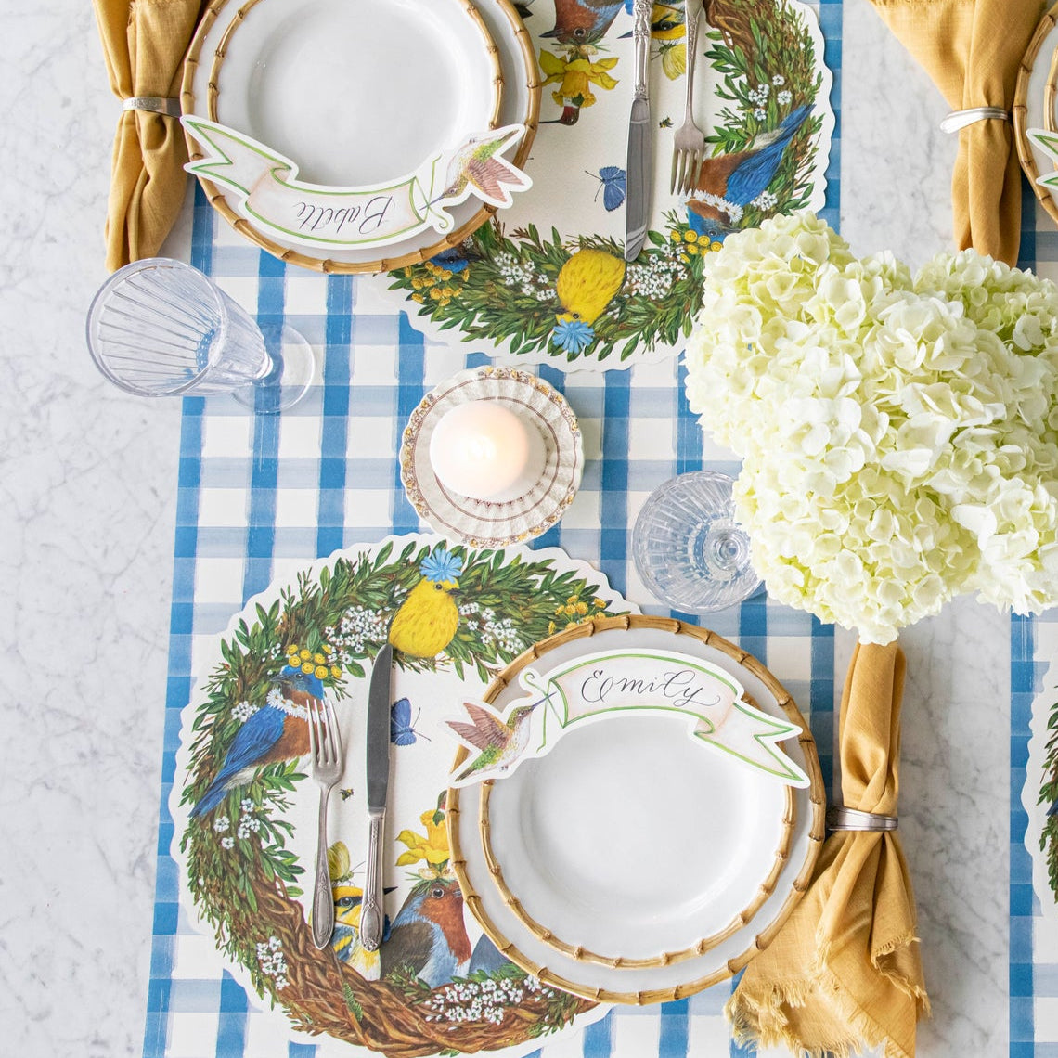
The straight-line distance between the white dinner plate located at [628, 836] and the silver knife located at [377, 798] is 194 millimeters.
Seen from the camera, the white banner place card located at [624, 694] lies at a depth of 1092 millimeters.
The silver knife located at [377, 798] has a depth from the camera of 1118 millimeters.
Seen from the camera, the crystal wine glass located at [193, 340] lies at a depth of 1107 millimeters.
